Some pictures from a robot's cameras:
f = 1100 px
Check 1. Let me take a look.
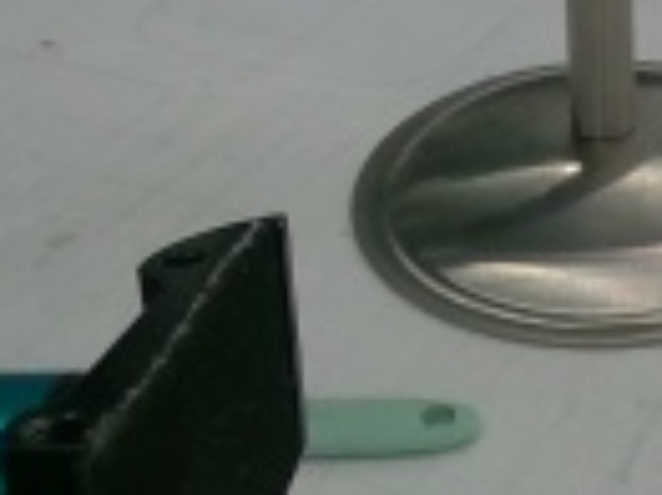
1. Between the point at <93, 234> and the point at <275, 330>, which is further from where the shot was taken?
The point at <93, 234>
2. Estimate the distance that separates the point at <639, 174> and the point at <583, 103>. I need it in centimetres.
About 2.5 cm
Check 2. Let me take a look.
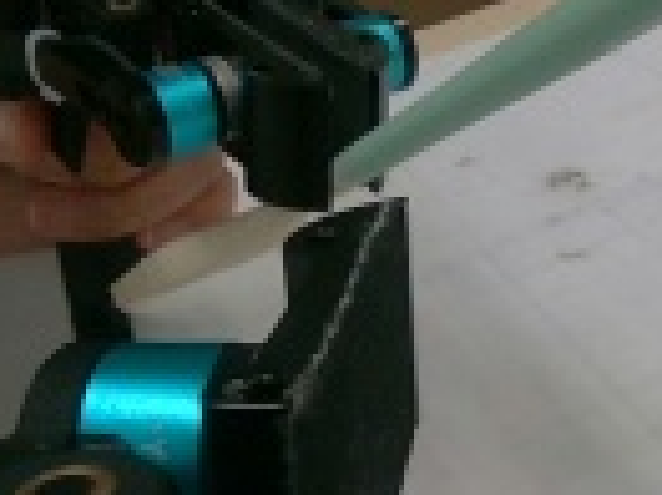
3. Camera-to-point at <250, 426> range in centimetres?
About 7.1 cm
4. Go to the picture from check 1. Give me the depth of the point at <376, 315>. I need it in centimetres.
About 28.7 cm
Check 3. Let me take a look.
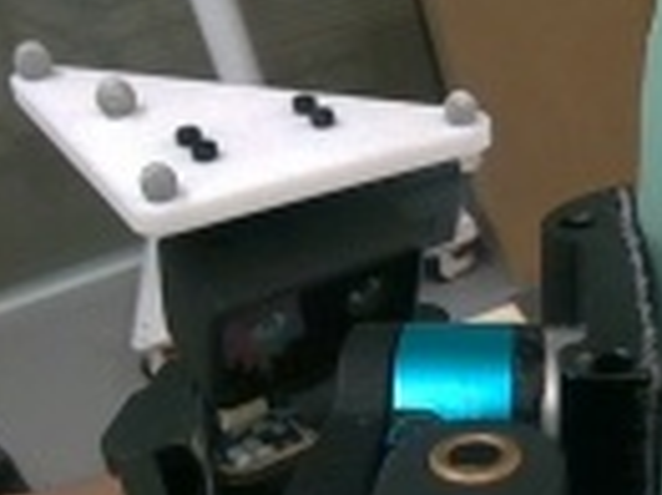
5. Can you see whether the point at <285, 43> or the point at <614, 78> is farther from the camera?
The point at <285, 43>
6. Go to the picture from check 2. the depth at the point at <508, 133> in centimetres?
About 47.2 cm
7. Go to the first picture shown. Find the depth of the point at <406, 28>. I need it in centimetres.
About 42.3 cm
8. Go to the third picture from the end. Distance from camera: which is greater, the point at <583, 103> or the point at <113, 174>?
The point at <113, 174>
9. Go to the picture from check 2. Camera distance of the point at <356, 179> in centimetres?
About 18.1 cm
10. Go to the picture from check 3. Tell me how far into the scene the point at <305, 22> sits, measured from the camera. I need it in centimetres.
About 253.3 cm
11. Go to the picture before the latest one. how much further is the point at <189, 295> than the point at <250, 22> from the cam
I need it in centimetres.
About 21.4 cm
